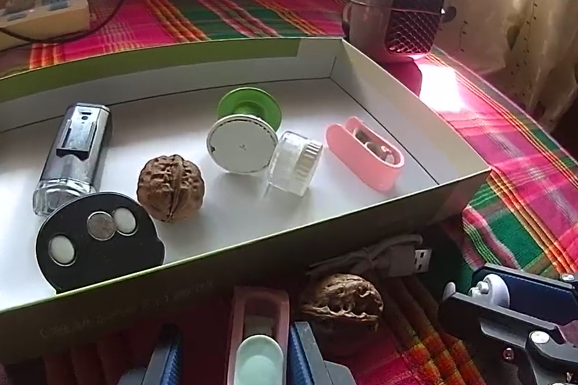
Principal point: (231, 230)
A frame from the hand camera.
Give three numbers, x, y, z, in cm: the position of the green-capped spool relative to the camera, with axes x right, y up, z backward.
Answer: (1.1, 6.7, -18.1)
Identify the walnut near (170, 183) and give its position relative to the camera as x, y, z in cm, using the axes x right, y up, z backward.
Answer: (-2.4, 2.1, -14.6)
